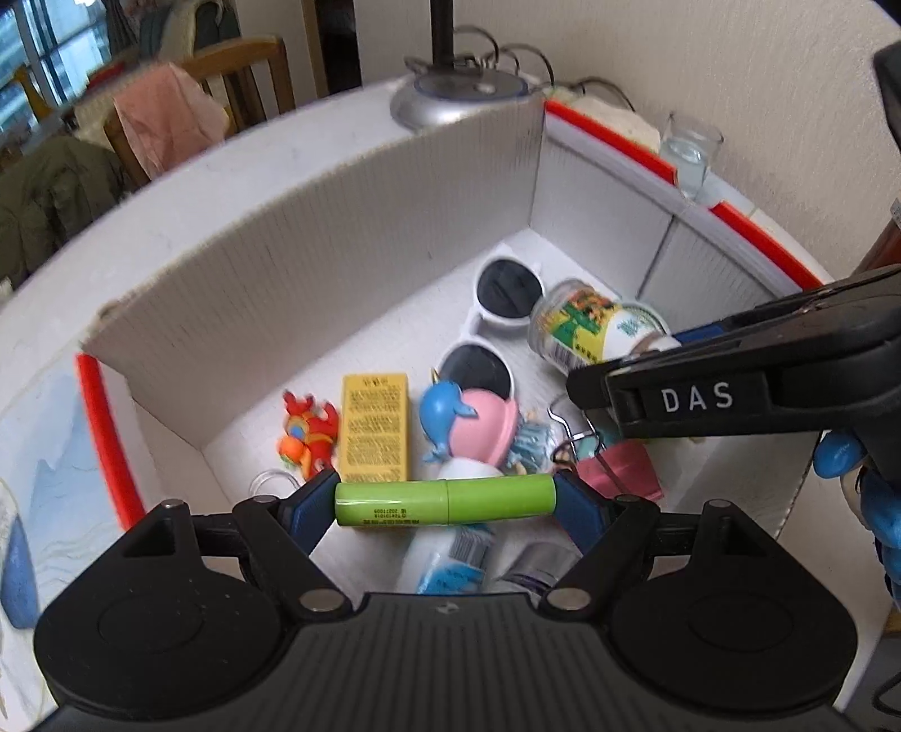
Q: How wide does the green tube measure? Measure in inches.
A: 0.6 inches
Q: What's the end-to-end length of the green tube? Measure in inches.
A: 2.9 inches
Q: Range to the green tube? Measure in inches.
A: 5.3 inches
